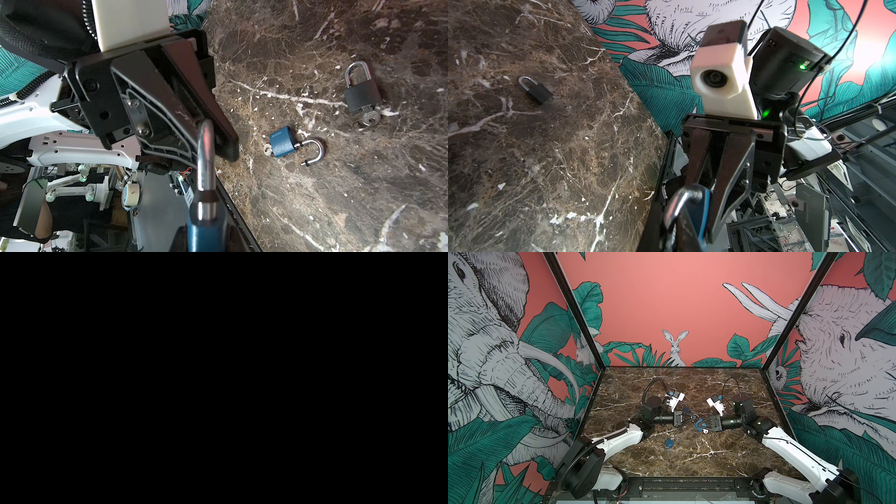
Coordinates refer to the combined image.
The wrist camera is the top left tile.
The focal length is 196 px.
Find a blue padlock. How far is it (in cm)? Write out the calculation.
Pixel: (205, 246)
Edge pixels: (189, 206), (224, 206)
Size in the image = 224 − 189 = 35 px
Actual size ≈ 1.3 cm
Distance = focal length × actual size ÷ size in the image = 196 × 1.3 ÷ 35 = 7.3 cm
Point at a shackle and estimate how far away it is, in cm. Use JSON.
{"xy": [205, 155], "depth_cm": 7.3}
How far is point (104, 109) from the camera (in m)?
0.131
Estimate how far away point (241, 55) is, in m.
0.438
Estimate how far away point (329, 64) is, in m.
0.274
